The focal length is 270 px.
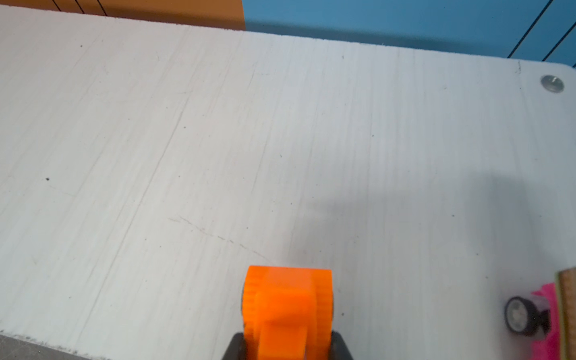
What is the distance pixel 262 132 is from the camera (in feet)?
0.51

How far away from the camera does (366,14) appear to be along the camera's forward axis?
316mm

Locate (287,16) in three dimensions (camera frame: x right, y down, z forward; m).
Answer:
(-0.001, -0.184, 0.337)

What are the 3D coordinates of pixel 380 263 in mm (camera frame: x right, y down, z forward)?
(41, 35, 119)

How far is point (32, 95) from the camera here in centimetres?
17.5

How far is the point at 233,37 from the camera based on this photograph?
0.647 ft

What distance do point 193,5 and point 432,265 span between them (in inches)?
14.85

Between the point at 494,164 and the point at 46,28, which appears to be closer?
the point at 494,164

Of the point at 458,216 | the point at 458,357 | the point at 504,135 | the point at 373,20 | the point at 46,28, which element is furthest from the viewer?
the point at 373,20

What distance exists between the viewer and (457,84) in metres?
0.17

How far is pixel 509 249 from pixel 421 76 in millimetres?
105

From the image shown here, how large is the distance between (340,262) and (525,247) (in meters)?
0.08

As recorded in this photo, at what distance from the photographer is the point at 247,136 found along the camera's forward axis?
0.15 m

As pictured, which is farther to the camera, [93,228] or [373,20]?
[373,20]

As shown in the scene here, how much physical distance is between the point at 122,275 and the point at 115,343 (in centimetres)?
2.6

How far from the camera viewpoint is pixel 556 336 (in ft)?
0.29

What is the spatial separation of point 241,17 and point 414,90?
26.7 cm

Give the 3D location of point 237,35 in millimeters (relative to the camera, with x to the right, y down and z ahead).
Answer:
(-36, -96, 198)

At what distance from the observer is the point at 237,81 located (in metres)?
0.18

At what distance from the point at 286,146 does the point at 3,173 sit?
155 millimetres

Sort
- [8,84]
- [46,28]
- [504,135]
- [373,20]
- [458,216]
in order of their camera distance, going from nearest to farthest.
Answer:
[458,216], [504,135], [8,84], [46,28], [373,20]

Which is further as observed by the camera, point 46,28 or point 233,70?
point 46,28

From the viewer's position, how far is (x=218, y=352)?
0.341 feet
